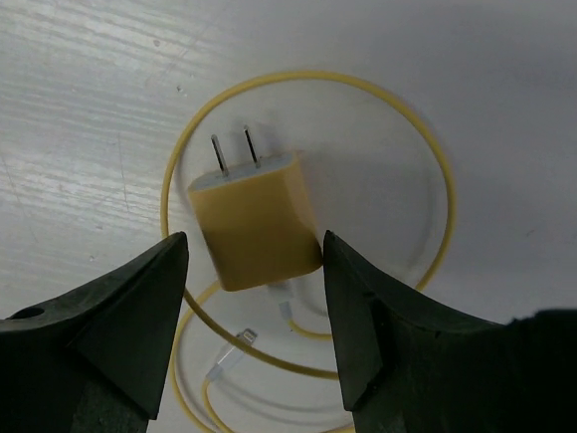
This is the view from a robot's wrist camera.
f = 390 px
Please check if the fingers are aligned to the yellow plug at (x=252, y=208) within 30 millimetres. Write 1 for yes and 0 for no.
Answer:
1
